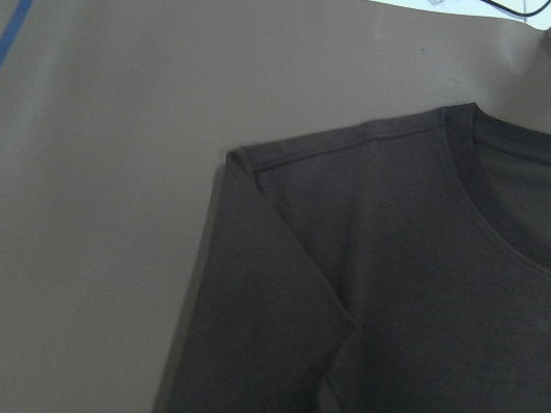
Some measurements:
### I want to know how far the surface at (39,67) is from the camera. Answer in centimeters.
31.8

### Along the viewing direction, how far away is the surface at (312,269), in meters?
0.268

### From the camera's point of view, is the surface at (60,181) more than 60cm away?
nope

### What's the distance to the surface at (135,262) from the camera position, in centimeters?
27.3

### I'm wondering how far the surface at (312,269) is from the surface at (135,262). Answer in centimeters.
9.8

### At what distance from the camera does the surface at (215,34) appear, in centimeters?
33.2

